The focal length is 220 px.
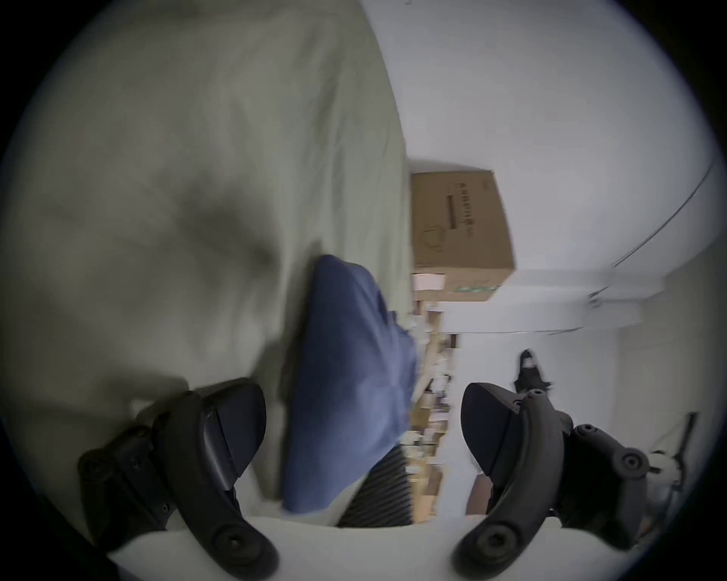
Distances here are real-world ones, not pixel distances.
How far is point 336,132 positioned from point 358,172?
66mm

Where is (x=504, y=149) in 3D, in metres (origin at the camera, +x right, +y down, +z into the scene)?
(0.722, -0.733, 0.790)

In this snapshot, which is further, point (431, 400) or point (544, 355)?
point (544, 355)

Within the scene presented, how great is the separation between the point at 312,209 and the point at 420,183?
112.5 centimetres

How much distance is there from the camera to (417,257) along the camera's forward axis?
36.71 inches

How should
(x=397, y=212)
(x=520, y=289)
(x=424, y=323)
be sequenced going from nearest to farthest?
(x=397, y=212), (x=424, y=323), (x=520, y=289)

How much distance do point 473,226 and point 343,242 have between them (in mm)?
933

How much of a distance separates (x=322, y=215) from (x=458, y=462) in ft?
13.945

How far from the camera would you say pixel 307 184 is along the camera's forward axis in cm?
12.7

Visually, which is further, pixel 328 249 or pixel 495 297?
pixel 495 297

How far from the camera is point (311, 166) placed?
12.8 centimetres

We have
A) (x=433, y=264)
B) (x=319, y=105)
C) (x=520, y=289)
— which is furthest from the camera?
(x=520, y=289)

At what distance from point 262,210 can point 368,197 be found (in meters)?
0.195

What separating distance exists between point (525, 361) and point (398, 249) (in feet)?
1.274

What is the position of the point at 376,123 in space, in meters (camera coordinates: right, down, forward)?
(0.022, -0.290, 0.298)

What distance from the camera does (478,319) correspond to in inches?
118.70

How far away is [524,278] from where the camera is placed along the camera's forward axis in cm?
211.1

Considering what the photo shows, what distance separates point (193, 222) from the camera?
5.7cm

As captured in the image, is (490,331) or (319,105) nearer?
(319,105)

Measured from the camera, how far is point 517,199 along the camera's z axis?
1092mm

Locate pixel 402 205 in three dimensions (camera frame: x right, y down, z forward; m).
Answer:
(0.122, -0.269, 0.631)

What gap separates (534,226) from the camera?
1.280 m

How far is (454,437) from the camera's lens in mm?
2858
